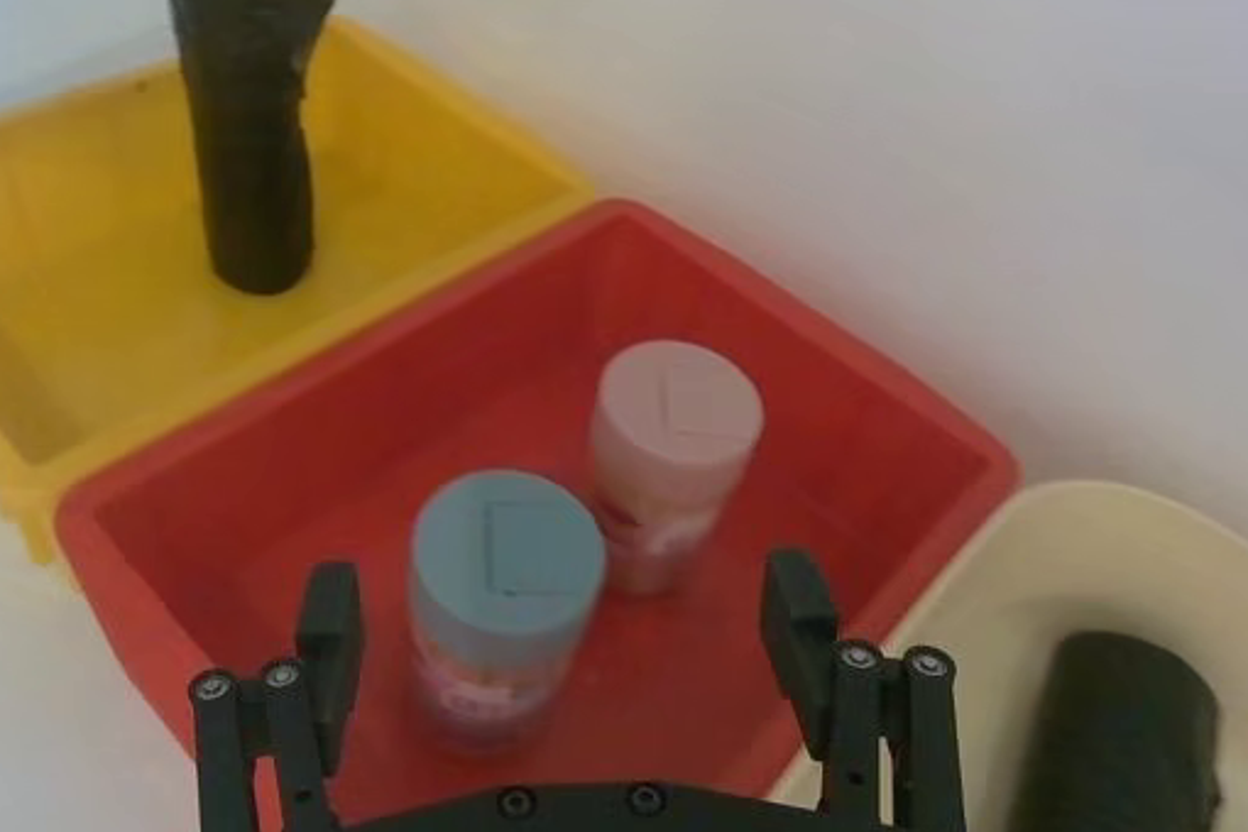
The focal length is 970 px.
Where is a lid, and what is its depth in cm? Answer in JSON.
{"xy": [507, 549], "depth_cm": 24.8}
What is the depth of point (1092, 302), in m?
0.32
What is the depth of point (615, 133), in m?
0.44
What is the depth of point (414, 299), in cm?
34.0
